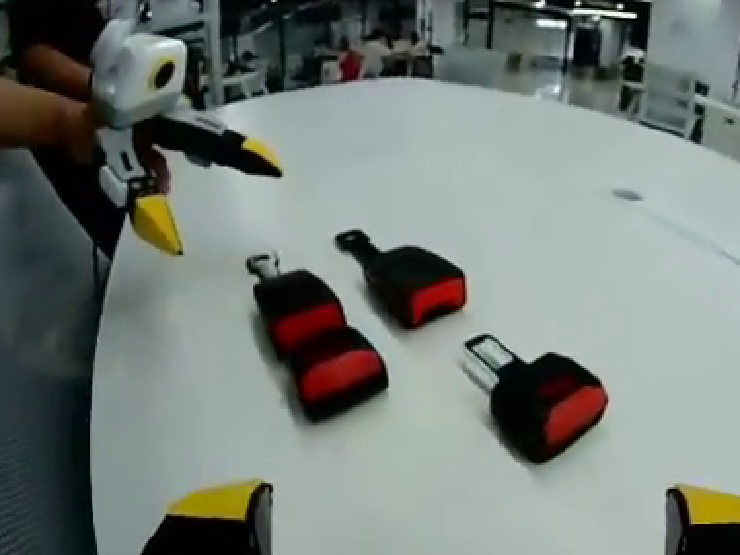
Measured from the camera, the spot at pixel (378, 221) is 43.7 centimetres away.
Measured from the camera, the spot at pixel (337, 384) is 21.8 centimetres away.
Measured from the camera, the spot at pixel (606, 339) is 25.1 centimetres away.
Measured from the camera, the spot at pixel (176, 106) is 33.0 centimetres away.
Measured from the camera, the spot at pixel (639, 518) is 14.2 centimetres away.
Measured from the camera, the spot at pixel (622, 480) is 16.3 centimetres away.
